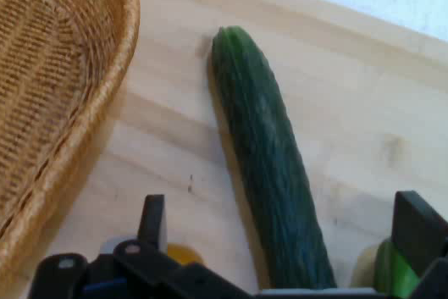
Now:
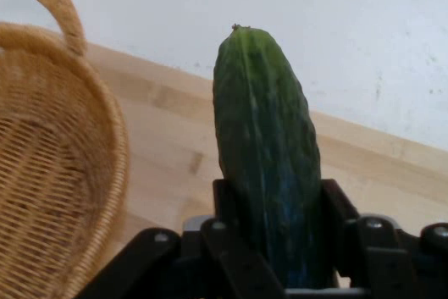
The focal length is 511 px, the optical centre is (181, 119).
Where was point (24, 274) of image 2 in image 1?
[13, 143]
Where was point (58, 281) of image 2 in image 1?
[50, 152]
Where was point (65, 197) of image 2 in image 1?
[61, 71]
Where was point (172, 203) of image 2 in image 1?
[176, 85]
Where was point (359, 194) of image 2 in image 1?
[375, 85]
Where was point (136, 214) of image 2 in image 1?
[136, 93]
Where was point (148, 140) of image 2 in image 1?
[153, 22]
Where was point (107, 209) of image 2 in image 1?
[115, 60]
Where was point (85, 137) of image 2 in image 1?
[84, 12]
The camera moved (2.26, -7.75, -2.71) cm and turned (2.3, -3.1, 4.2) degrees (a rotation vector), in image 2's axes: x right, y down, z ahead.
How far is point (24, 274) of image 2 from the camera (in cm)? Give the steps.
Same point in image 1: (13, 143)
Lens distortion: small
Without the rotation = (13, 143) rotated by (-2.3, 3.1, -4.2) degrees = (46, 174)
Shift in y = 174 − 274 = -100 px
Pixels from centre = 174 − 119 = 55 px
Depth = (focal length × move down − pixels from centre × move ahead) / shift = (511 × (-7.75) − 55 × (-2.71)) / (-100) = (-3960.25 − (-149.05)) / (-100) = -3811.2 / (-100) = 38.1 cm
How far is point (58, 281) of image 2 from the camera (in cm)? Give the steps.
Same point in image 1: (50, 152)
Lens distortion: small
Without the rotation = (50, 152) rotated by (-2.3, 3.1, -4.2) degrees = (82, 181)
Shift in y = 181 − 281 = -100 px
Pixels from centre = 181 − 119 = 62 px
Depth = (focal length × move down − pixels from centre × move ahead) / shift = (511 × (-7.75) − 62 × (-2.71)) / (-100) = (-3960.25 − (-168.02)) / (-100) = -3792.23 / (-100) = 37.9 cm
